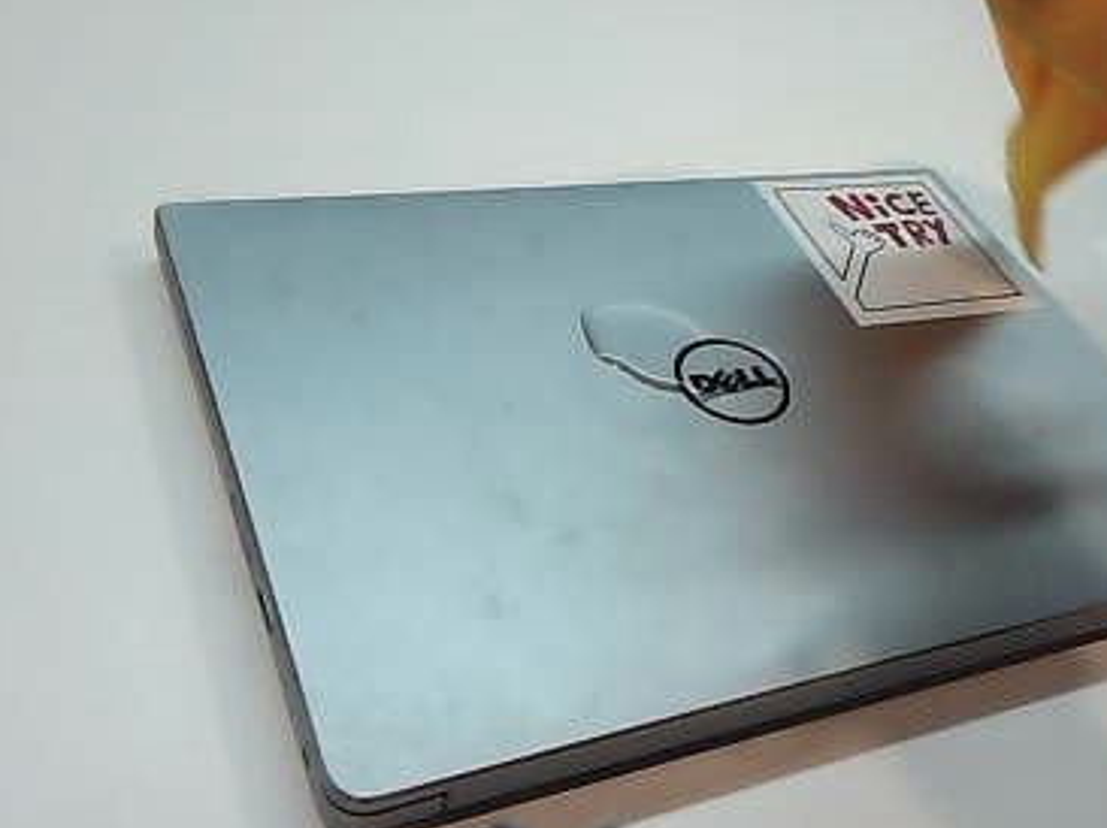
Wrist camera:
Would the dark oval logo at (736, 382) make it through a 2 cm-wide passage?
nope
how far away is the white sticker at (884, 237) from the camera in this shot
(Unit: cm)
around 54.7 cm
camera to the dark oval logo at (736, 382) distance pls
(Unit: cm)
around 45.3 cm
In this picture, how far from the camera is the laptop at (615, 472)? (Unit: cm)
around 40.7 cm
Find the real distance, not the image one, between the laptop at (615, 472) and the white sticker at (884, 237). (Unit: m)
around 0.189 m
